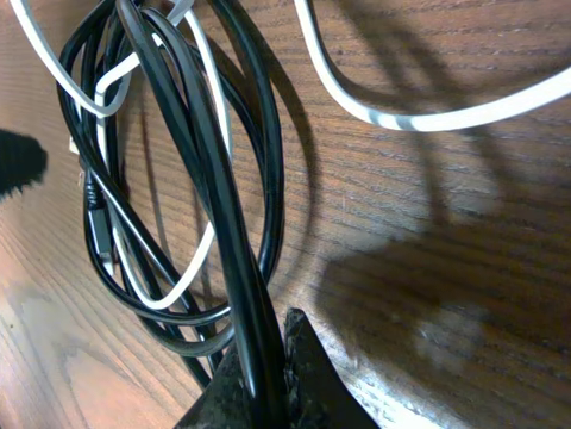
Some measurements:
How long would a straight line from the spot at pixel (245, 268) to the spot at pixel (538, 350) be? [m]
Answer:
roughly 0.058 metres
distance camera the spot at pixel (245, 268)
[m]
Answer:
roughly 0.074 metres
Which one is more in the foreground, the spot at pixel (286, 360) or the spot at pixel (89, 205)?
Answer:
the spot at pixel (286, 360)
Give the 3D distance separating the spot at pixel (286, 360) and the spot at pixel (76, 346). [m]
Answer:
roughly 0.203 metres
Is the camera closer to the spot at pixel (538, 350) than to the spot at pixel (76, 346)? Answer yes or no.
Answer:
yes
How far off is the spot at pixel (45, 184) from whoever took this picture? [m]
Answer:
roughly 0.237 metres
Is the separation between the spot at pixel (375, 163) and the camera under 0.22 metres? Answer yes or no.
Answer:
yes
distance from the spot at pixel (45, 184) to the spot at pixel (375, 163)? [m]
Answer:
roughly 0.225 metres
